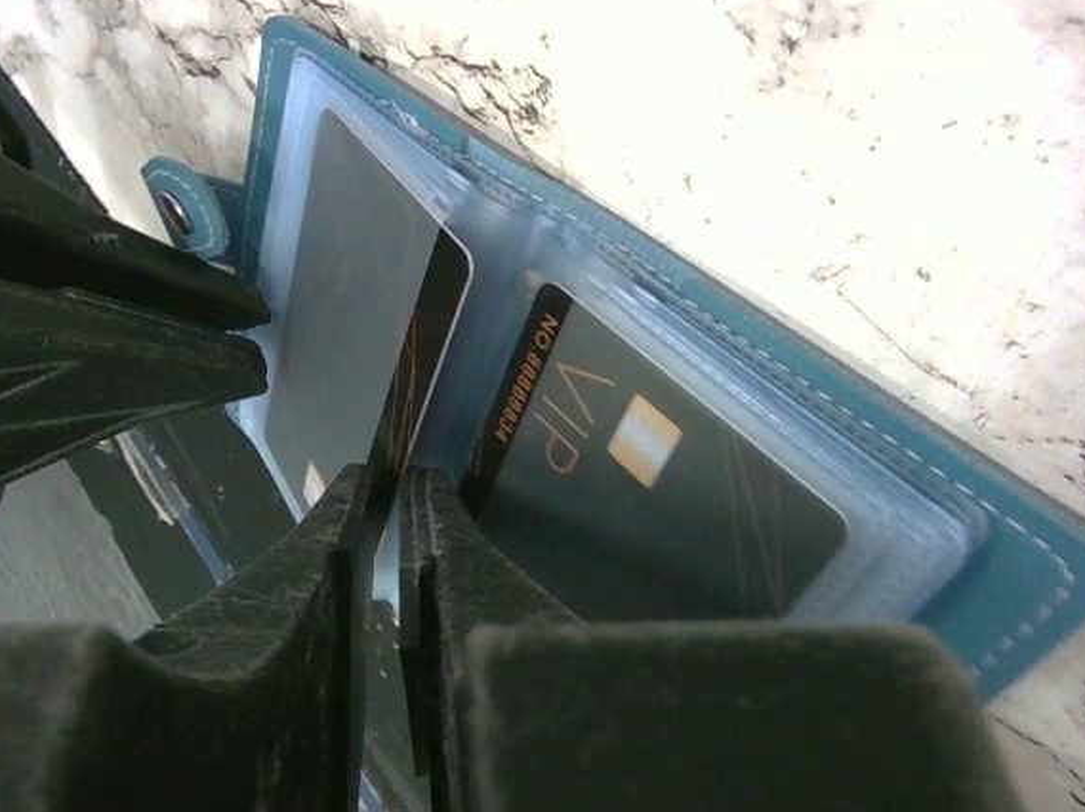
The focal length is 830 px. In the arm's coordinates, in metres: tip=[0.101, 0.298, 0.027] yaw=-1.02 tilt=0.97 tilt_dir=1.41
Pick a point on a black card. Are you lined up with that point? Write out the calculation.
Black card: pixel (634, 502)
Where the gripper would land, going straight down: (460, 454)
Error right in the picture: about 0.046 m
Error up in the picture: about 0.010 m (measured parallel to the ground, though from here the point appears below the landing spot)
Picture right, in the arm's axes = (cos(yaw), sin(yaw)) = (cos(-1.02), sin(-1.02)) = (0.523, -0.852)
Picture up, in the arm's axes = (-sin(yaw), cos(yaw)) = (0.852, 0.523)
Move = error right * picture right + error up * picture up = 0.046 * (0.523, -0.852) + 0.010 * (0.852, 0.523) = (0.033, -0.034) m
Goal = tip + move = (0.101, 0.298) + (0.033, -0.034) = (0.134, 0.264) m
Distance to move = sqrt(0.033^2 + (-0.034)^2) = 0.047 m
Lined up (within 0.02 m)? 0.047 >= 0.02, so no
